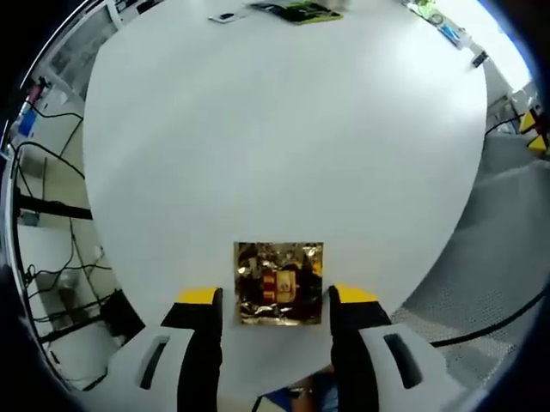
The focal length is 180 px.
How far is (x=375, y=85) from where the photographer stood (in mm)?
150

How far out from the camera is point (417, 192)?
13.6 cm

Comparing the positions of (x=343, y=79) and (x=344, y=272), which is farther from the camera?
(x=343, y=79)

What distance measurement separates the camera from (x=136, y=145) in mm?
140

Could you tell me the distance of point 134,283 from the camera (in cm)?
12.3

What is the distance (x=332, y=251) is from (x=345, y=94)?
147mm

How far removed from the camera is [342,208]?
133mm

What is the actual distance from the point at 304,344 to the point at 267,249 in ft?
0.30

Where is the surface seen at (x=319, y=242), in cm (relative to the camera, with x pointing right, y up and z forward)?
(3.0, -2.7, 13.0)

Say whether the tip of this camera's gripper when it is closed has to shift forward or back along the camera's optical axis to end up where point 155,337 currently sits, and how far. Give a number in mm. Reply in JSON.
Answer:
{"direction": "back", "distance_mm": 78}

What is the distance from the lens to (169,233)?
0.13m

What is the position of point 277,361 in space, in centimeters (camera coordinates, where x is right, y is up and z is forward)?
(-0.1, -13.7, 11.7)

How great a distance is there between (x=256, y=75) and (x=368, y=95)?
0.382 ft

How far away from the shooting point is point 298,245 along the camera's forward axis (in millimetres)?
128

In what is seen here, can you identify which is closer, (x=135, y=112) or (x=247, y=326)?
(x=247, y=326)

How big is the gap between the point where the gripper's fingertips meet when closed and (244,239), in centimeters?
3.5

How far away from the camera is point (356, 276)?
127 mm

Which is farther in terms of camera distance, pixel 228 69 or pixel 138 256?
pixel 228 69

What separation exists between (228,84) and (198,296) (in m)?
0.18

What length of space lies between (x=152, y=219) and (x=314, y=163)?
0.14 meters

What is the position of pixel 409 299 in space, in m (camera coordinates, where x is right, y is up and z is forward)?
(0.126, -0.090, 0.124)

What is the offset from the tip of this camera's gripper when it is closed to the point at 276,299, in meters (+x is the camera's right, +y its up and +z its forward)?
(0.001, -0.018, -0.003)

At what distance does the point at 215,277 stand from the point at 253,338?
0.201ft

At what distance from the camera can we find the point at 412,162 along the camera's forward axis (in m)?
0.14

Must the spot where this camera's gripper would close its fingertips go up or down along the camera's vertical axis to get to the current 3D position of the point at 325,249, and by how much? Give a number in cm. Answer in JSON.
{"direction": "up", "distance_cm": 1.8}
